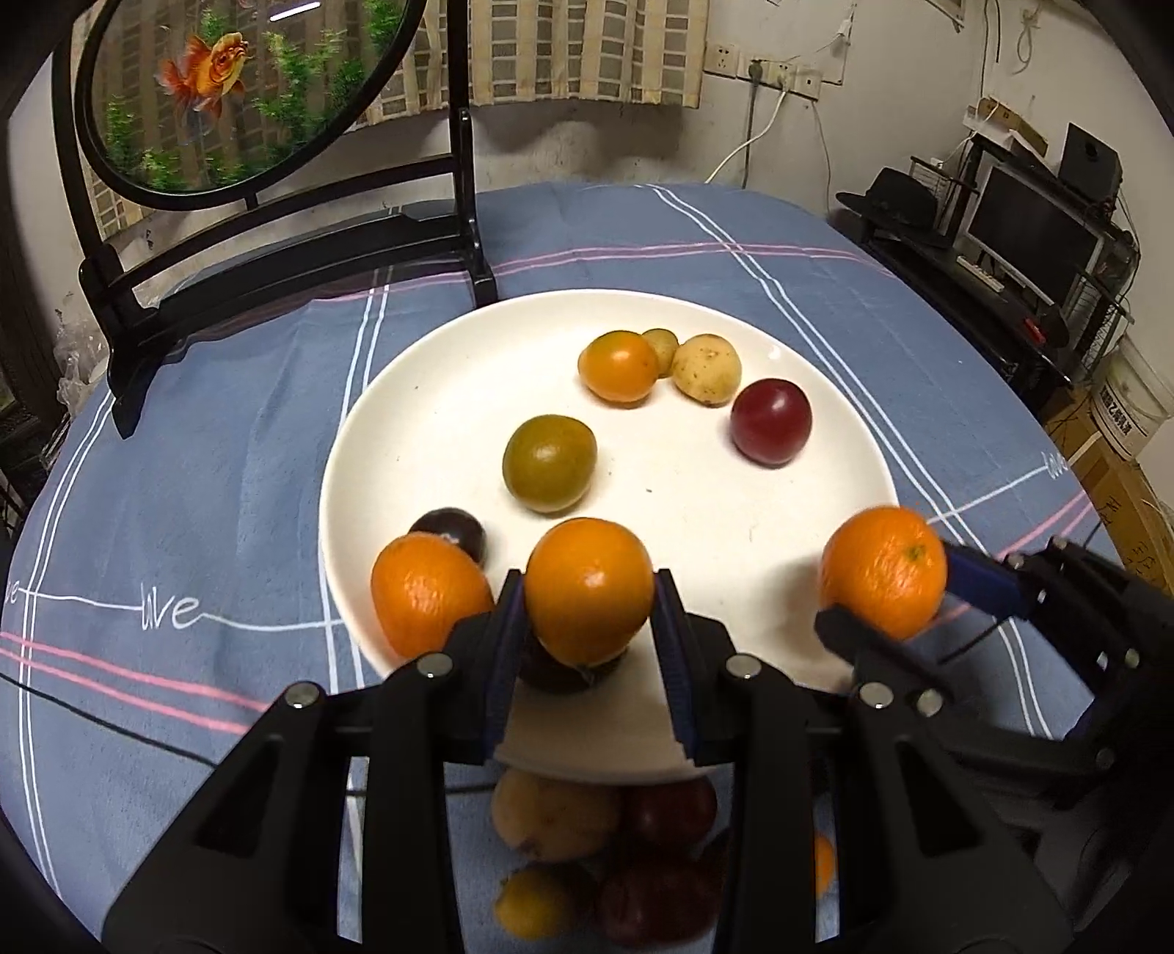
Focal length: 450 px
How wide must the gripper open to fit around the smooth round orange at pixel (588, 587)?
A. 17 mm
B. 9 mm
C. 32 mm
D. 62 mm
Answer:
C
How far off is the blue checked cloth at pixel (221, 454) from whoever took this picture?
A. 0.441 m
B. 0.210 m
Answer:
B
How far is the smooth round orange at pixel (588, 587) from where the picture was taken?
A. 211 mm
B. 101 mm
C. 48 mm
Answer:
B
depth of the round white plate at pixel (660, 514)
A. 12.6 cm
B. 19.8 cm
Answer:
B
